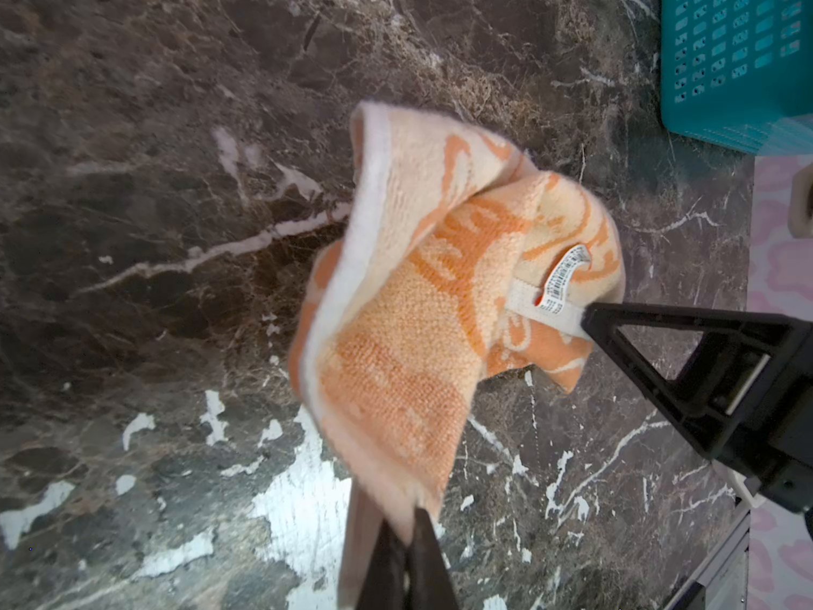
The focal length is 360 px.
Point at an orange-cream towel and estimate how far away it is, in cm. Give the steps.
Pixel: (429, 310)
Endpoints: (400, 537), (505, 139)
Size in pixels = √((505 − 400)² + (537 − 139)²) = 412 px
Real size ≈ 12.2 cm
Depth = focal length × real size / size in pixels = 360 × 12.2 / 412 = 10.7 cm
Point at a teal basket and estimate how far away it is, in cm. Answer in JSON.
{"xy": [777, 72], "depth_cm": 24.5}
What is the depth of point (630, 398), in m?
0.33
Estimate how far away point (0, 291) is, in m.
0.11
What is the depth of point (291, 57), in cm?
15.0
